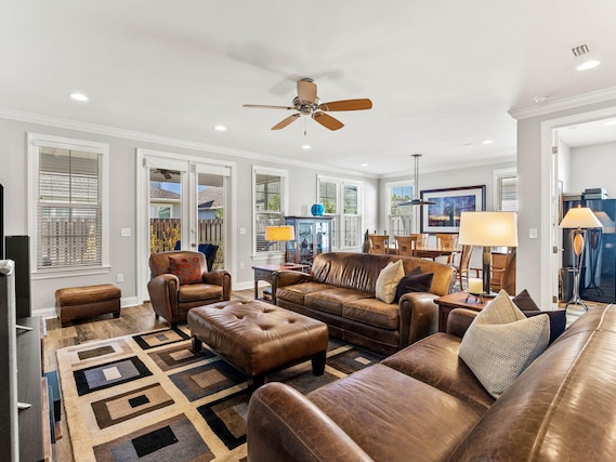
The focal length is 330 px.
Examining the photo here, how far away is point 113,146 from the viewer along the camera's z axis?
4.51m

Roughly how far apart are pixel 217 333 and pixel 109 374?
955 mm

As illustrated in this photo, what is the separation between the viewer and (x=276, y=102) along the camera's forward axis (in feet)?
11.9

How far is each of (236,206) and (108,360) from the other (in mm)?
3487

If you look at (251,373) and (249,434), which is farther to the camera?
(251,373)

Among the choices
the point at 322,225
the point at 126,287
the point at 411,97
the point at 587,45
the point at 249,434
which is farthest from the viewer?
the point at 322,225

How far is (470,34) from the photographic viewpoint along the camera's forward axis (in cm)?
239

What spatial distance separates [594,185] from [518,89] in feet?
11.2

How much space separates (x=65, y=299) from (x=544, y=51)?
17.0 feet

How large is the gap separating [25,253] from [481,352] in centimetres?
328

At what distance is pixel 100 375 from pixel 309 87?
294 centimetres

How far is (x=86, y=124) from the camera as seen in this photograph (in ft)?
13.8

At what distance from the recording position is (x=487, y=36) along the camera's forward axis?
242 centimetres

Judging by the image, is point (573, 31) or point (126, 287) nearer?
point (573, 31)

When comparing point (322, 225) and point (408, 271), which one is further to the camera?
point (322, 225)

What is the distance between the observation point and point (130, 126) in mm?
4341

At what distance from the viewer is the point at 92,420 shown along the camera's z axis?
192 centimetres

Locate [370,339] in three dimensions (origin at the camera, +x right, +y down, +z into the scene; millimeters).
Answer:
(555, 968, 2965)

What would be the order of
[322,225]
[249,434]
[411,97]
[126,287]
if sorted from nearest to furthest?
1. [249,434]
2. [411,97]
3. [126,287]
4. [322,225]

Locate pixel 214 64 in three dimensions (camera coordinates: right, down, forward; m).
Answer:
(-0.79, -1.41, 2.74)

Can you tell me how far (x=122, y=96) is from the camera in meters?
3.38

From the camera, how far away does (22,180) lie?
3.85 metres

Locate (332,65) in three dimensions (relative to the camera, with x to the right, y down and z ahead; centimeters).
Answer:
(20, -140, 279)
